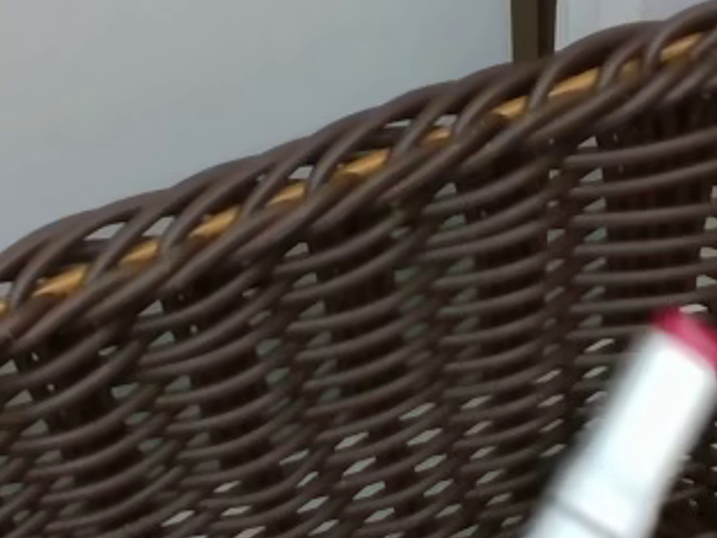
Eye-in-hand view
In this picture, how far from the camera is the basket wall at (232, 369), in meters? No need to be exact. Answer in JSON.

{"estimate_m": 0.21}

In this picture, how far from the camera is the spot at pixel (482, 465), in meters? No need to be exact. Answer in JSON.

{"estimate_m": 0.24}

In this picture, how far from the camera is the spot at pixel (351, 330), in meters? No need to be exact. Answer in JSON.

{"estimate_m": 0.22}

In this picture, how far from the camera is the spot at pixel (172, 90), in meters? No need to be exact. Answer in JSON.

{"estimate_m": 0.24}

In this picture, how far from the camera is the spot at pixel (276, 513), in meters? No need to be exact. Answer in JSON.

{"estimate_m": 0.23}

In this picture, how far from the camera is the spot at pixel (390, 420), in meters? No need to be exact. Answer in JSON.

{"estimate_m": 0.23}

